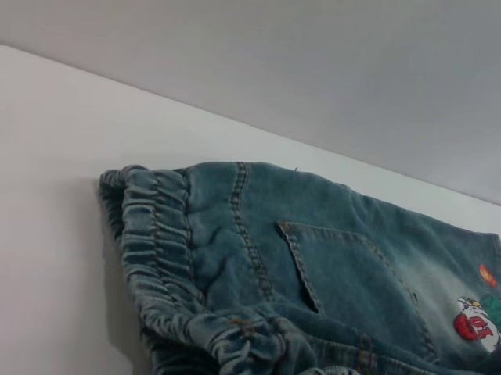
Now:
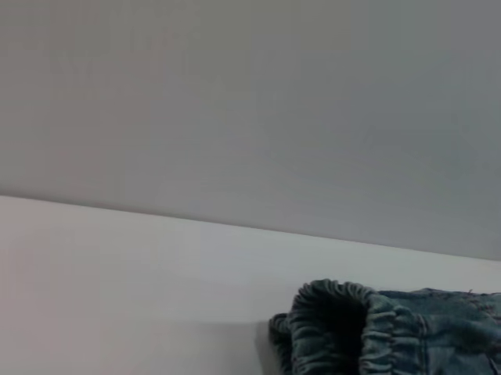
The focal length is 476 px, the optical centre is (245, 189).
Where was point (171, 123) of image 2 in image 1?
out of view
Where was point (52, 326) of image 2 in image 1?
out of view
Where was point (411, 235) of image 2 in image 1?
[250, 104]
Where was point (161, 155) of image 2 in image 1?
out of view
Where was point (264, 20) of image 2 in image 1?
out of view
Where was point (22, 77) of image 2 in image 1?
out of view
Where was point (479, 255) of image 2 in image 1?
[306, 134]
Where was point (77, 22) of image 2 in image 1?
out of view
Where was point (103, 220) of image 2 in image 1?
out of view
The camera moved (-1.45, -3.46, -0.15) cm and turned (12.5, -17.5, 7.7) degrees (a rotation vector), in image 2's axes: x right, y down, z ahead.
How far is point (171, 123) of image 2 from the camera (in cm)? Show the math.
Same point in image 1: out of view, so can't triangulate
Depth by eye ≈ 32.7 cm
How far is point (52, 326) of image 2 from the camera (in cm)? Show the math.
Same point in image 1: out of view, so can't triangulate
Depth by eye ≈ 26.3 cm
